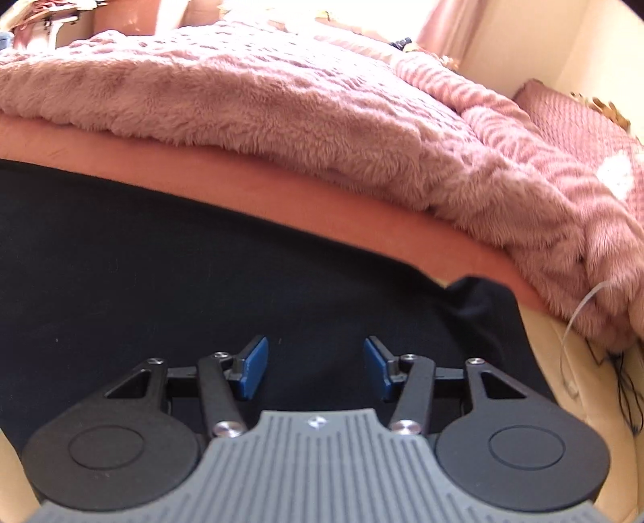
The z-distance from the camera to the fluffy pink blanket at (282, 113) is 27.4cm.
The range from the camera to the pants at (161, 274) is 18.4cm.
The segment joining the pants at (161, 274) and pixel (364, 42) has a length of 198.5cm.
